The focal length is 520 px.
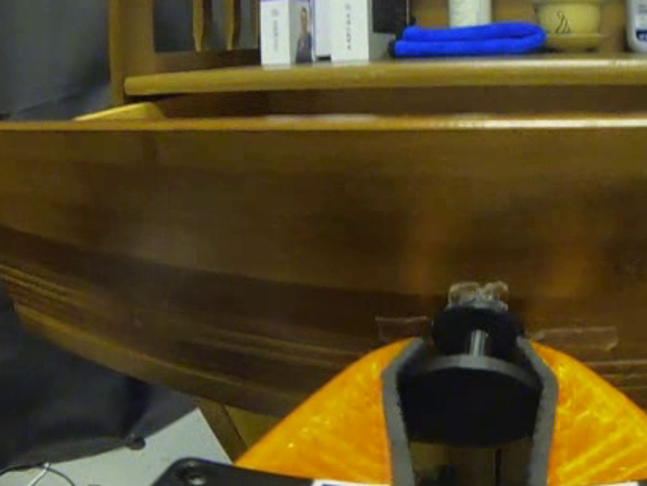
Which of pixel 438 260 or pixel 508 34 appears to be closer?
pixel 438 260

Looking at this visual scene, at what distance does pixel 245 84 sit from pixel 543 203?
22.5 centimetres

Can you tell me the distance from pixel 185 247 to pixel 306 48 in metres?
0.323

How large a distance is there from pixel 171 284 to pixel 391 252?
0.326 ft

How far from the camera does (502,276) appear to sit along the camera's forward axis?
0.501 feet

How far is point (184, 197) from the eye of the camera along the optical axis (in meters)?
0.185

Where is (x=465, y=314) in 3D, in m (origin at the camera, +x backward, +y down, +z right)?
(-0.144, 0.024, 0.039)

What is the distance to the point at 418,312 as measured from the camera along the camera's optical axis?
0.168 metres

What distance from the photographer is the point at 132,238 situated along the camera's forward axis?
0.209m

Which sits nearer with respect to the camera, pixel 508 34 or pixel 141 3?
pixel 141 3

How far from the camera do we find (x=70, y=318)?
0.261 metres

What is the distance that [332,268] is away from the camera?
0.173m

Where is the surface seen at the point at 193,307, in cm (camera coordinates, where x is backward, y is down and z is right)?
(-21.1, 3.2, -5.5)

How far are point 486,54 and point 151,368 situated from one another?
1.229 feet

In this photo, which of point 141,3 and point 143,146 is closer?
point 143,146

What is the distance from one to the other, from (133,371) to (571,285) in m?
0.216

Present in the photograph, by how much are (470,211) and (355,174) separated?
36 millimetres

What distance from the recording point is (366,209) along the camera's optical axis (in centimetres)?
15.7

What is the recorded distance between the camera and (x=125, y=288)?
0.227 metres

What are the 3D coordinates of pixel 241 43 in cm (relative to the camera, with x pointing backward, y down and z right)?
(-47.0, -21.3, -9.0)

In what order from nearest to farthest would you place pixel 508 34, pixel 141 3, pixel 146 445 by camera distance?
1. pixel 141 3
2. pixel 508 34
3. pixel 146 445

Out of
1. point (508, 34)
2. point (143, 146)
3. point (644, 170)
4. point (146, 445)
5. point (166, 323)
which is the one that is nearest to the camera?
point (644, 170)

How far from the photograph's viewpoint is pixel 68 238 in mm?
231
